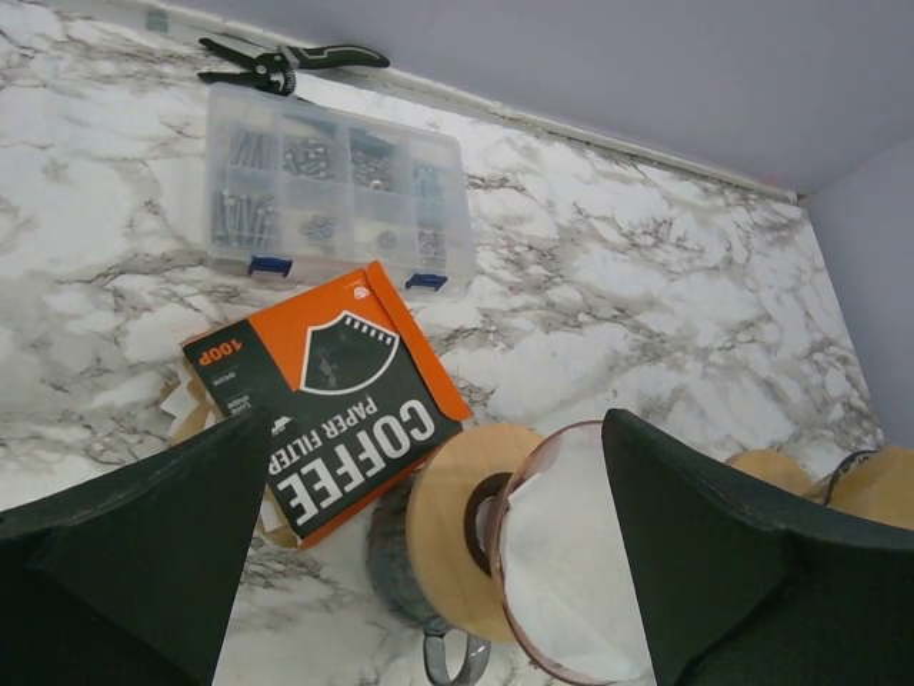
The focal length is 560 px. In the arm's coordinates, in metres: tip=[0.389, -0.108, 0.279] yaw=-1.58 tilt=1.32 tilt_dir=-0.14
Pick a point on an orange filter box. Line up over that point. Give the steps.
Orange filter box: at (336, 393)
Spot straight below the gripper: (283, 513)
Error right in the picture ≈ 0.023 m
Error up in the picture ≈ 0.074 m
Picture right, in the arm's axes = (cos(yaw), sin(yaw)) = (cos(-1.58), sin(-1.58)) = (-0.009, -1.000)
Picture up, in the arm's axes = (-sin(yaw), cos(yaw)) = (1.000, -0.009)
Move = error right * picture right + error up * picture up = 0.023 * (-0.009, -1.000) + 0.074 * (1.000, -0.009) = (0.074, -0.024) m
Goal = tip + move = (0.389, -0.108) + (0.074, -0.024) = (0.463, -0.132) m
Distance to move = sqrt(0.074^2 + (-0.024)^2) = 0.078 m
Already lined up (within 0.02 m)? 0.078 >= 0.02, so no
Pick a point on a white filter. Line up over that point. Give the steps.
White filter: at (571, 572)
Spot straight below the gripper: (283, 513)
Error right in the picture ≈ 0.102 m
Error up in the picture ≈ -0.033 m
Picture right, in the arm's axes = (cos(yaw), sin(yaw)) = (cos(-1.58), sin(-1.58)) = (-0.009, -1.000)
Picture up, in the arm's axes = (-sin(yaw), cos(yaw)) = (1.000, -0.009)
Move = error right * picture right + error up * picture up = 0.102 * (-0.009, -1.000) + (-0.033) * (1.000, -0.009) = (-0.034, -0.102) m
Goal = tip + move = (0.389, -0.108) + (-0.034, -0.102) = (0.355, -0.210) m
Distance to move = sqrt((-0.034)^2 + (-0.102)^2) = 0.108 m
Already lined up (within 0.02 m)? 0.108 >= 0.02, so no
